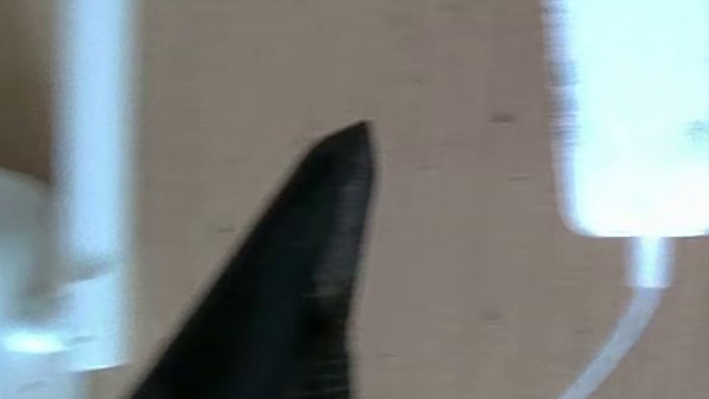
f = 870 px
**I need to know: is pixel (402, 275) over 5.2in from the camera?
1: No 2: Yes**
2

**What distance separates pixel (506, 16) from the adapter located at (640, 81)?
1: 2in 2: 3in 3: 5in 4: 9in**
2

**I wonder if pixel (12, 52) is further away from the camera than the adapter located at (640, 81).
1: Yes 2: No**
1

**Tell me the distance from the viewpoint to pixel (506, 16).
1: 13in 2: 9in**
2

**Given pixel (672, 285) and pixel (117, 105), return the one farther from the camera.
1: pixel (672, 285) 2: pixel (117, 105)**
2

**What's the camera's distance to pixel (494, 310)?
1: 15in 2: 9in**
2

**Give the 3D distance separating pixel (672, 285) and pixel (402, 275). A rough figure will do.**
3in

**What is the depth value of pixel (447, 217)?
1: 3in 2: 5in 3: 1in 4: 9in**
4

